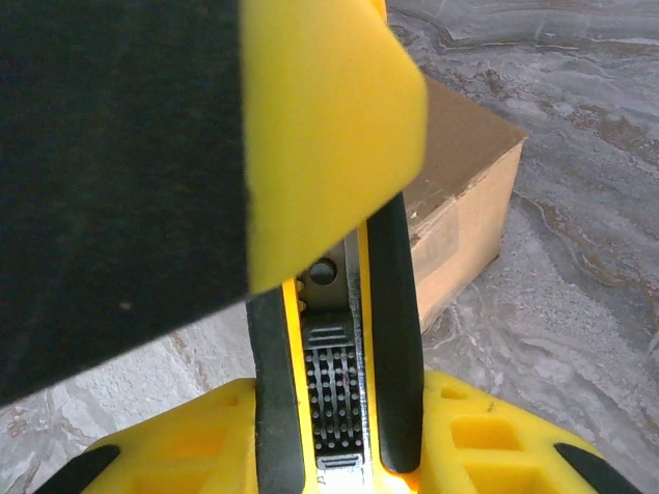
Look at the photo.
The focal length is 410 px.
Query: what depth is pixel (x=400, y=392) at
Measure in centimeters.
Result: Roughly 7.5 cm.
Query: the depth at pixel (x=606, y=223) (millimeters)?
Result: 311 mm or so.
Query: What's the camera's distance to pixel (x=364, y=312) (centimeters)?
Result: Pixel (x=364, y=312) sits about 7.5 cm away.
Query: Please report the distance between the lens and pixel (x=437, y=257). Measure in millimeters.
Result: 204 mm.
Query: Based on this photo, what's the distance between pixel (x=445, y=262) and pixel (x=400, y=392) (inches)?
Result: Straight line: 6.1 in.
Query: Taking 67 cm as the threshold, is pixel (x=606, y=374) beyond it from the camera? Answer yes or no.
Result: No.
